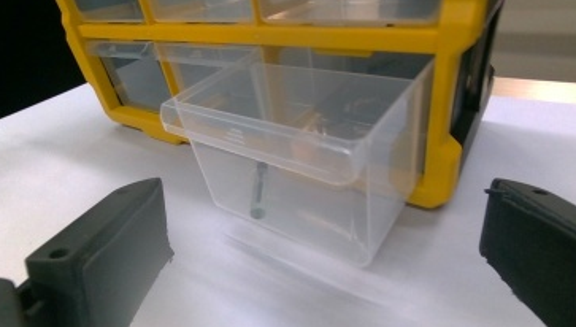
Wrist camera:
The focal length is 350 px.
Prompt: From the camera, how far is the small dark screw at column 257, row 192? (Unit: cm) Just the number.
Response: 18.9

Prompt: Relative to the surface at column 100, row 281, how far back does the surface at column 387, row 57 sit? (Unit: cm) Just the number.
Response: 14.0

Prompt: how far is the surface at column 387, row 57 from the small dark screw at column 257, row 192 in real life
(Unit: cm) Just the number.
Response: 11.0

